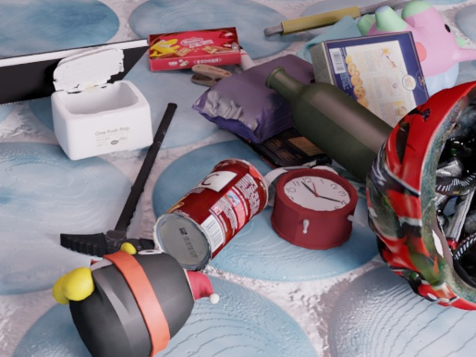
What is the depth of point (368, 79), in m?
1.08
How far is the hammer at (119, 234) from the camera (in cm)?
99.1
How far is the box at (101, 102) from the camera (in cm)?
100.9
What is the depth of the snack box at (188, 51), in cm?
125.3
